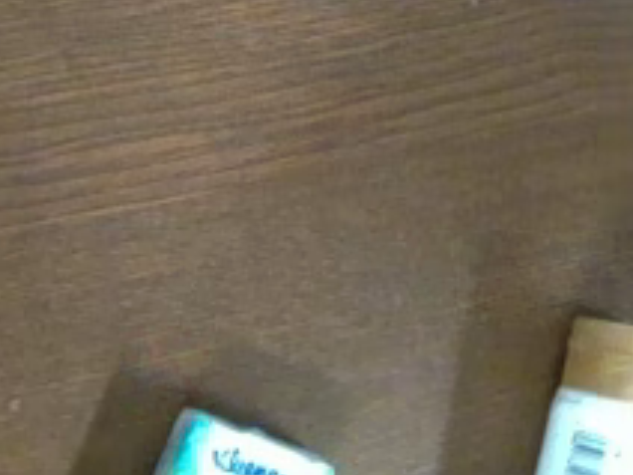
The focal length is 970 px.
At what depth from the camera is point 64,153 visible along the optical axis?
33.4 cm

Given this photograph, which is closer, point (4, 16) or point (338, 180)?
point (4, 16)

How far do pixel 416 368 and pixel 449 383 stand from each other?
0.54 inches

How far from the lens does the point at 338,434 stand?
35.3 centimetres

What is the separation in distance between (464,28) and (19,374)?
212mm

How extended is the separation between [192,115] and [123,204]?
0.041 meters

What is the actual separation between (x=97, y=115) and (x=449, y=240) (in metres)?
0.139

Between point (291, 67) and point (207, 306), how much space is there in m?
0.094

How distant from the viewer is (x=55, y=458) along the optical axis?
324 mm

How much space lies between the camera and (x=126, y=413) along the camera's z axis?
332 millimetres

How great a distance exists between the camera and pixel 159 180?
1.126 ft

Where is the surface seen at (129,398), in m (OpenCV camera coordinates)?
(-0.065, 0.056, 0.333)

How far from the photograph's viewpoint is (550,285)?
1.253 feet

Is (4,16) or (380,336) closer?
(4,16)

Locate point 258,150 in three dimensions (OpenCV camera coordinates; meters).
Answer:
(-0.022, -0.032, 0.354)

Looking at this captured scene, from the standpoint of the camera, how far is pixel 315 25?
365 mm

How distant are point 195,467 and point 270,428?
4.4 centimetres

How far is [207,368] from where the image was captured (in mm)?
342

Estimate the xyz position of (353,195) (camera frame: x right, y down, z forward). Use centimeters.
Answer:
(1.3, -1.6, 36.3)

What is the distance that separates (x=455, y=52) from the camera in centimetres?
38.0

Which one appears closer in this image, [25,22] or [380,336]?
[25,22]
